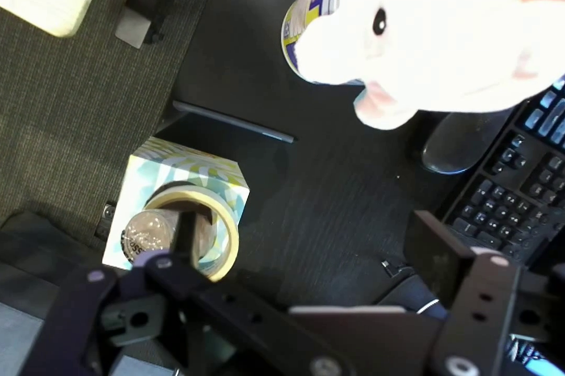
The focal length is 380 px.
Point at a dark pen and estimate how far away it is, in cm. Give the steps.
Pixel: (236, 121)
Edges: (172, 104), (294, 139)
Size in pixels = √((294 - 172)² + (139 - 104)²) = 127 px
Actual size ≈ 15.3 cm
Depth = focal length · actual size / size in pixels = 380 · 15.3 / 127 = 45.8 cm
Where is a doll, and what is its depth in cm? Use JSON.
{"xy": [439, 52], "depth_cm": 17.9}
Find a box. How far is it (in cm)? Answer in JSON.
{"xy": [131, 183], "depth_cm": 34.3}
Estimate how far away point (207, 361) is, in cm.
10.1
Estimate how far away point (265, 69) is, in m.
0.454
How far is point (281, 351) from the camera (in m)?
0.073
